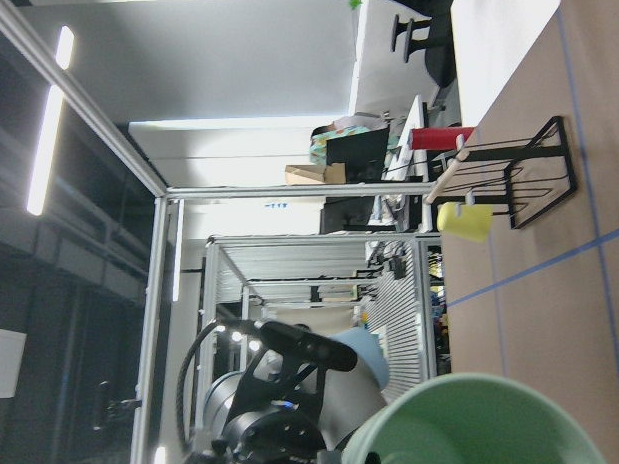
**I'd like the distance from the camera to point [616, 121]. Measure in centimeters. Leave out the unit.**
62.0

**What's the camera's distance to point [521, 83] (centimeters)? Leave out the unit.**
90.4

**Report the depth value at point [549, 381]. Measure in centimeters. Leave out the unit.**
82.3

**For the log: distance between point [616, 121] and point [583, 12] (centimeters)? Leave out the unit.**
19.3

